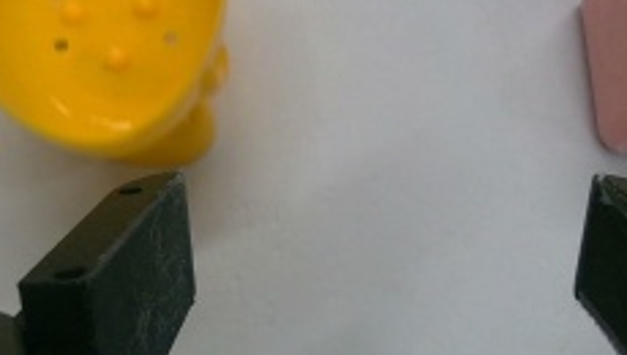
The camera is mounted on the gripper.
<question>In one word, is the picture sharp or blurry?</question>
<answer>Blurry</answer>
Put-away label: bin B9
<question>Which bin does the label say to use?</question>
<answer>Bin B9</answer>
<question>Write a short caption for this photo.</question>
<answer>Open gripper jaws above a pale surface</answer>
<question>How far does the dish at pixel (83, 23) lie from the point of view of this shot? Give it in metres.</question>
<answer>0.189 m.</answer>
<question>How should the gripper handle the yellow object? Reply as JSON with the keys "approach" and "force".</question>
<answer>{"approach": "centre the open jaws over it, then close on its outer sides", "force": "gentle"}</answer>
